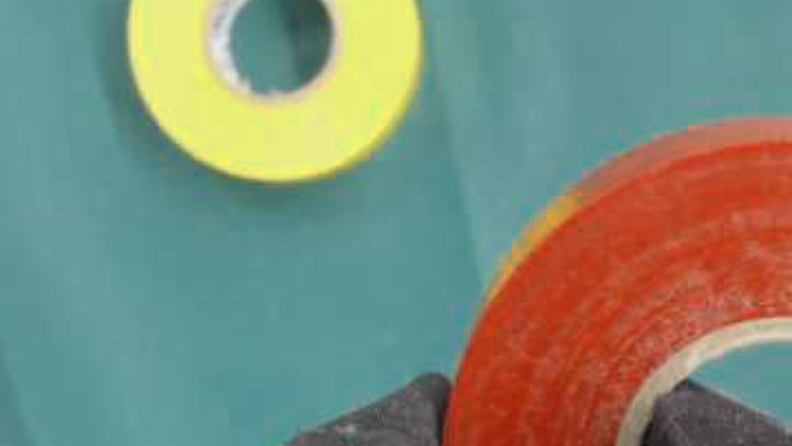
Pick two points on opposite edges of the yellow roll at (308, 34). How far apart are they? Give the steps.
Real span: about 7.6 cm
Edges: (129, 34), (420, 34)
Apparent span = 420 - 129 = 291 px
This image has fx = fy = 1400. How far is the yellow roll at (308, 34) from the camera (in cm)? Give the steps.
Distance = focal length * real span / apparent span = 1400 * 7.6 / 291 = 36.6 cm
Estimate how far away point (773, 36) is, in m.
0.39
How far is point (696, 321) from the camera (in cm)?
14.5
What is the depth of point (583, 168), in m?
0.39
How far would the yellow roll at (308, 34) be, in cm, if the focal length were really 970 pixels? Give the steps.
Distance = focal length * real span / apparent span = 970 * 7.6 / 291 = 25.3 cm
